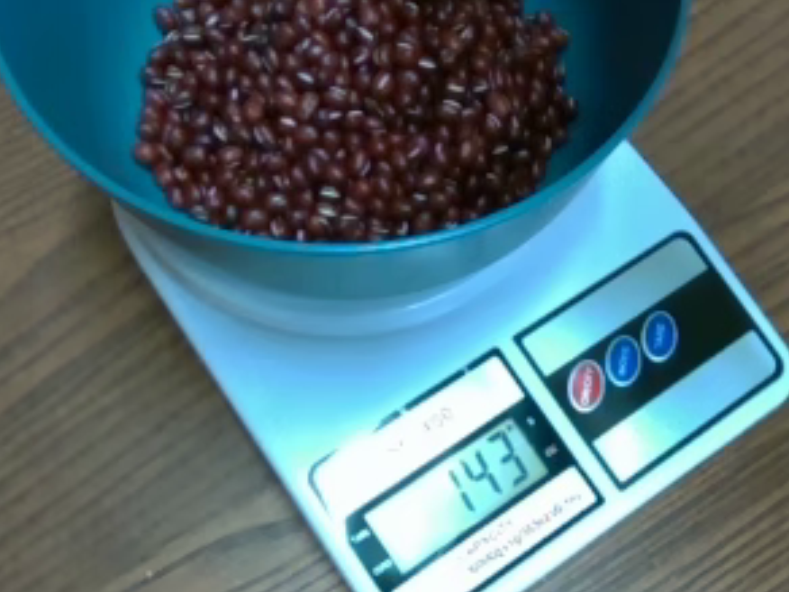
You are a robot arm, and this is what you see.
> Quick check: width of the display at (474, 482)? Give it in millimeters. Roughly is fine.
21
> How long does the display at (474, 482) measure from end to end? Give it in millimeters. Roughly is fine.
51
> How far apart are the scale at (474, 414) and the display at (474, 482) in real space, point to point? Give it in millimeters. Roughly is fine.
20
